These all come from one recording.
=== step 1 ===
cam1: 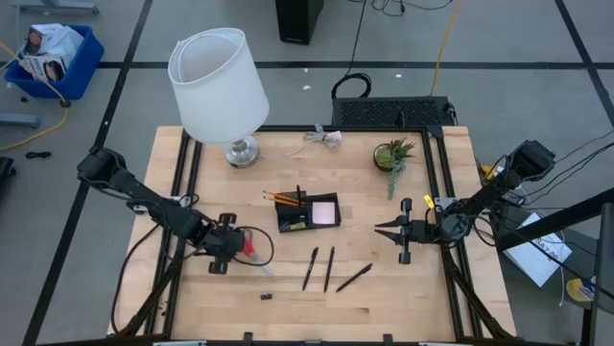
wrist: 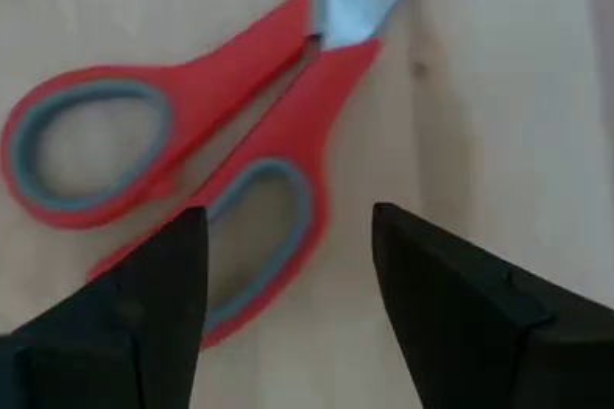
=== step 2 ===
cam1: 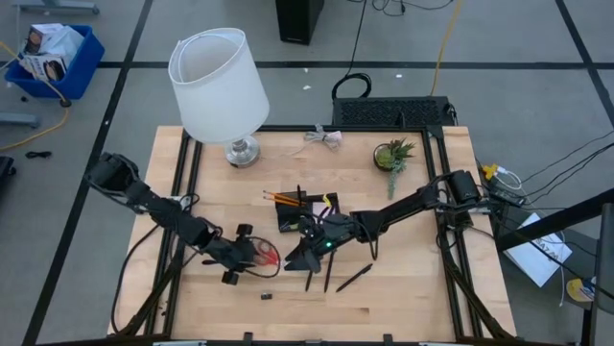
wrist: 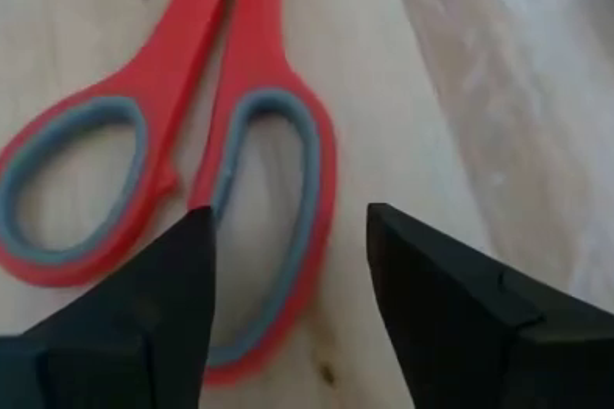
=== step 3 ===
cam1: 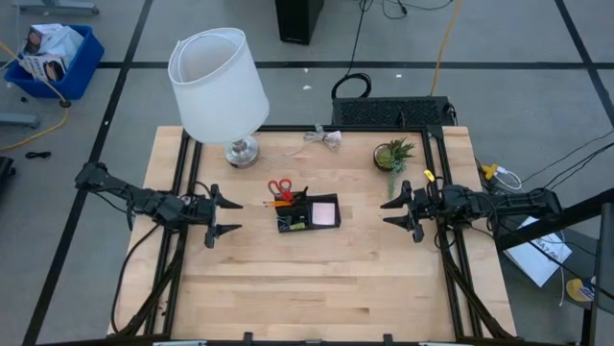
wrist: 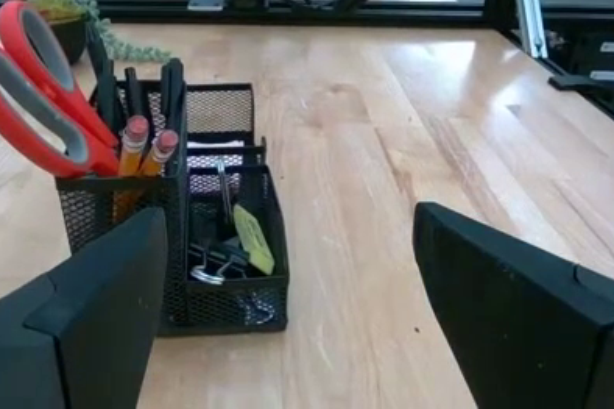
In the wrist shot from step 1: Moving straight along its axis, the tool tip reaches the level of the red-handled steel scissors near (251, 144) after 14 millimetres.
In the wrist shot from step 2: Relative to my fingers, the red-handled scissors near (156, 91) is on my left.
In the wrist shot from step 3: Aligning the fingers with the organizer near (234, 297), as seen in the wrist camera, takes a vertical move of 107 millimetres down.
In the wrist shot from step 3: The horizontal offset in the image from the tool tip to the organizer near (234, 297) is 13 millimetres left.
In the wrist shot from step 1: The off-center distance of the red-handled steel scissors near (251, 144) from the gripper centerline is 7 millimetres left.
